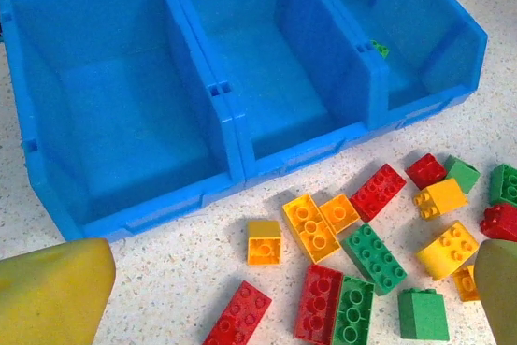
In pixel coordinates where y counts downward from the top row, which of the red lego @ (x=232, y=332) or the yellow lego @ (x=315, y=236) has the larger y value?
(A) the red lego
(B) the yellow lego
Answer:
A
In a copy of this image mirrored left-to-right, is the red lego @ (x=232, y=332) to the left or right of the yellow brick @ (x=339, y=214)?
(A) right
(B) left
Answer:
A
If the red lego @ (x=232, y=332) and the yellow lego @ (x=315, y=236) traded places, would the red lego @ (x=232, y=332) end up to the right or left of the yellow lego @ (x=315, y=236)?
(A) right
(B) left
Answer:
A
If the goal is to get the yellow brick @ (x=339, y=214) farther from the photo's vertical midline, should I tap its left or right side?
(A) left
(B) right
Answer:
A
